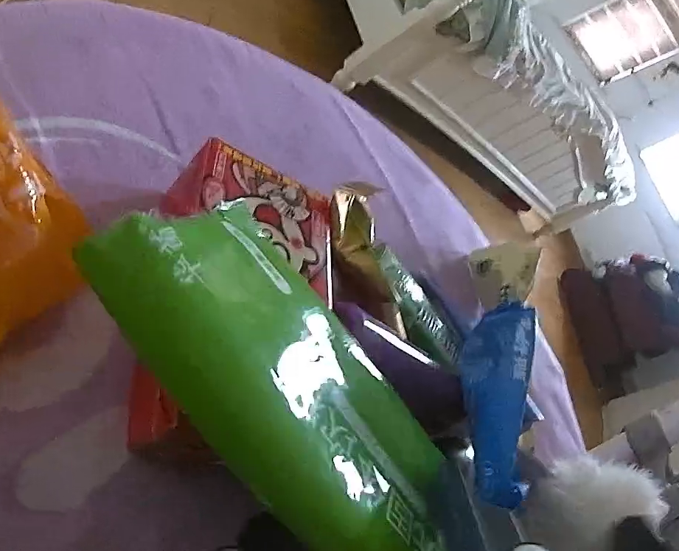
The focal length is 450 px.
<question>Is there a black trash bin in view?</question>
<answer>Nope.</answer>
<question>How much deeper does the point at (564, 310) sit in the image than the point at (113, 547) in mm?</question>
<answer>2479 millimeters.</answer>
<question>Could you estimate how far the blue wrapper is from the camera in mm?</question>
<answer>130 millimeters.</answer>
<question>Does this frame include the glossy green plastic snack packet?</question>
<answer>Yep.</answer>
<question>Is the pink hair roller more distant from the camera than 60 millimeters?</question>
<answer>Not in frame.</answer>
